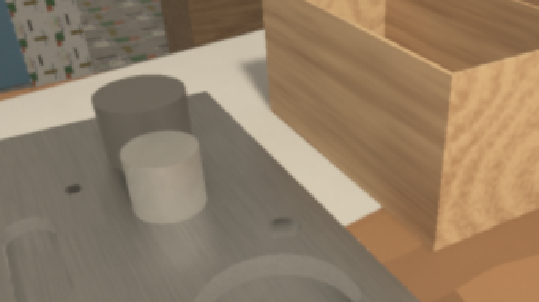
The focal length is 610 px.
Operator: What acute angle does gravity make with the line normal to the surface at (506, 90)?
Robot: approximately 90°
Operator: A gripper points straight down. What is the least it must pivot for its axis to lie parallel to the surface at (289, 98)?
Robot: approximately 0°
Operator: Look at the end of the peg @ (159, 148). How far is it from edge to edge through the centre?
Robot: approximately 28 millimetres
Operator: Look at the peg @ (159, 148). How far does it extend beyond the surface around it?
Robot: approximately 24 millimetres
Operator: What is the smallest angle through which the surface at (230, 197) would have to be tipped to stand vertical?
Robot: approximately 90°
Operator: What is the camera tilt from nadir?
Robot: approximately 61°
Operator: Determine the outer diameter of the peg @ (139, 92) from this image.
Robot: approximately 38 millimetres
